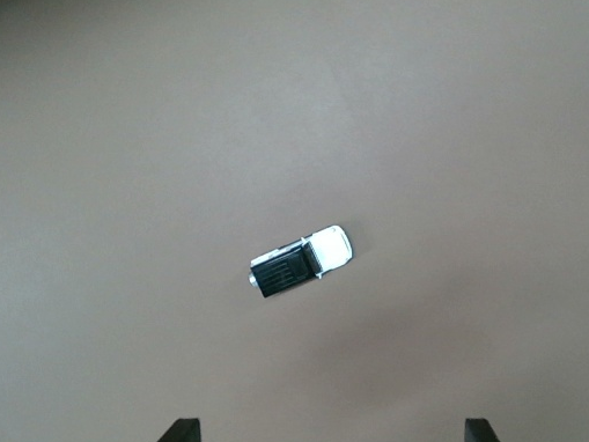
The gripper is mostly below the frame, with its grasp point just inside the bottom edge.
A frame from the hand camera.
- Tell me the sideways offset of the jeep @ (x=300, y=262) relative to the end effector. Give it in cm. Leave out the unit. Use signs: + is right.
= -6.6
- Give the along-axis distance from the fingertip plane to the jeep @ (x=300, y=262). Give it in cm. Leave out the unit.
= 38.7
